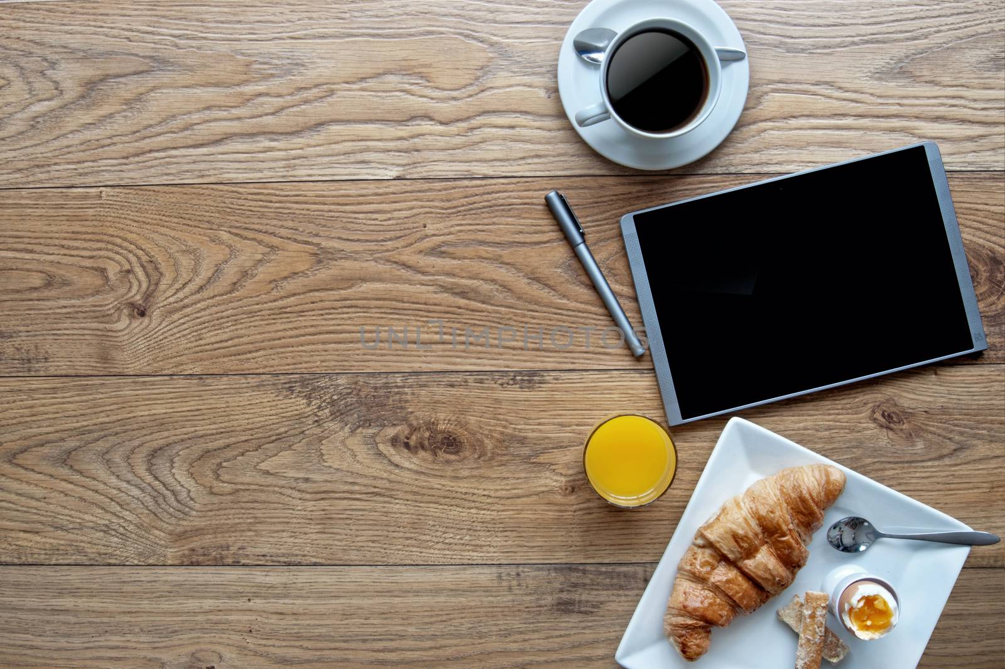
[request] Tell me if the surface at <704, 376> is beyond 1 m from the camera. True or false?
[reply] false
